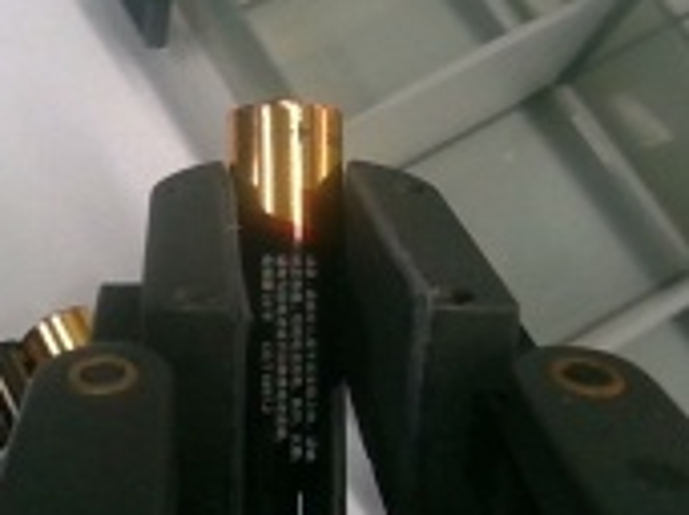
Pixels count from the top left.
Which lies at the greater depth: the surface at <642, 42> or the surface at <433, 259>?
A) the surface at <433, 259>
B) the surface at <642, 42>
B

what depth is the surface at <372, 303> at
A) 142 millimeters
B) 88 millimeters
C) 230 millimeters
B

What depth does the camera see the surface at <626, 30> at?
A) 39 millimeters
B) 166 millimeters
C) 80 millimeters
B

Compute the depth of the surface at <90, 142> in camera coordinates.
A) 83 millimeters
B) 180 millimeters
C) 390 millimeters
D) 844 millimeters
B

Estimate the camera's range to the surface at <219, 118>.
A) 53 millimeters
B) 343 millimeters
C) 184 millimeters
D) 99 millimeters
C

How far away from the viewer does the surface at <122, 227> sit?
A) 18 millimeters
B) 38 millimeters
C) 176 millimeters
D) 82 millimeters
C

